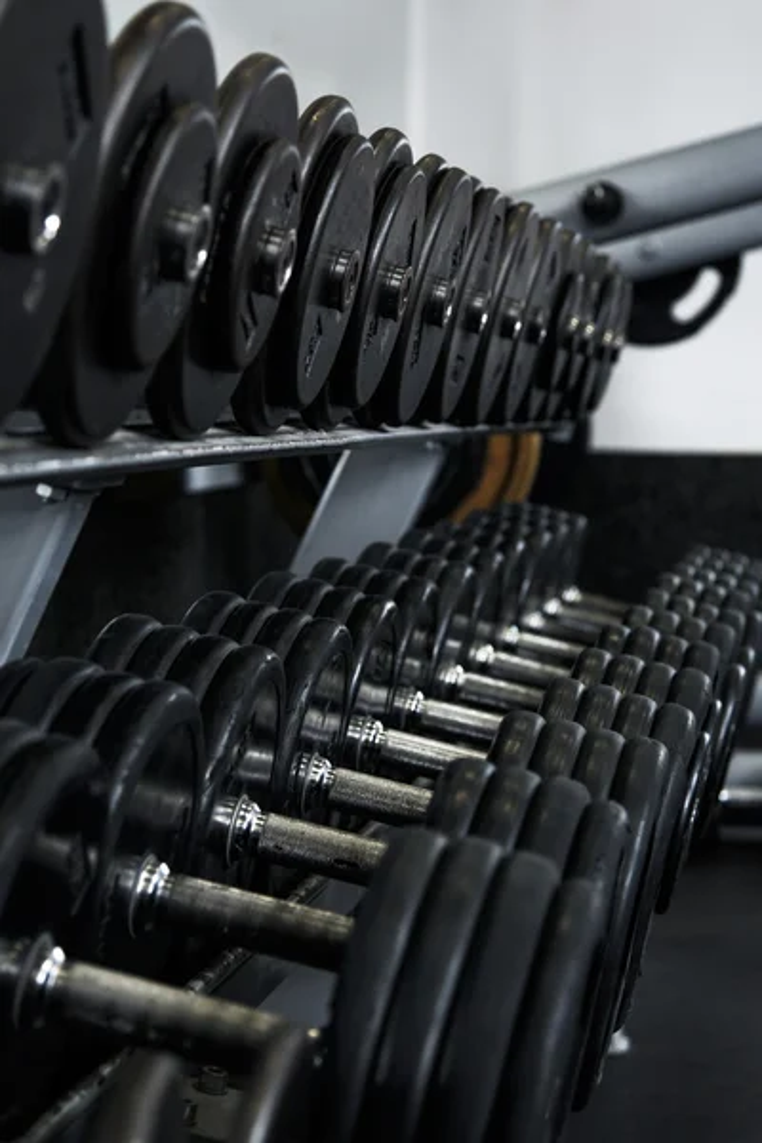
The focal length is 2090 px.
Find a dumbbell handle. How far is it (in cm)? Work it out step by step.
Position in the image: (231, 915)
Edges: (115, 886), (345, 943)
Span in the image = sqrt((345 - 115)^2 + (943 - 886)^2) = 237 px
Physical span: about 11.9 cm
Distance from the camera = focal length * physical span / span in the image = 2090 * 11.9 / 237 = 104.9 cm
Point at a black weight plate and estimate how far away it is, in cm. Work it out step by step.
Position in the image: (138, 225)
Edges: (88, 442), (187, 8)
Span in the image = sqrt((187 - 88)^2 + (442 - 8)^2) = 445 px
Physical span: about 21.1 cm
Distance from the camera = focal length * physical span / span in the image = 2090 * 21.1 / 445 = 99.1 cm
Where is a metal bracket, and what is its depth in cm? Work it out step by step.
Position in the image: (370, 500)
Edges: (292, 566), (437, 442)
Span in the image = sqrt((437 - 292)^2 + (566 - 442)^2) = 191 px
Physical span: about 17.2 cm
Distance from the camera = focal length * physical span / span in the image = 2090 * 17.2 / 191 = 188.2 cm
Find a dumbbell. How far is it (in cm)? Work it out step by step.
Position in the image: (439, 757)
Edges: (187, 620), (709, 761)
Span in the image = sqrt((709 - 187)^2 + (761 - 620)^2) = 541 px
Physical span: about 35.1 cm
Distance from the camera = focal length * physical span / span in the image = 2090 * 35.1 / 541 = 135.6 cm
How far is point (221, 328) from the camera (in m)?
1.11
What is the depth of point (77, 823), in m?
0.99
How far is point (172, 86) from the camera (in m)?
1.00
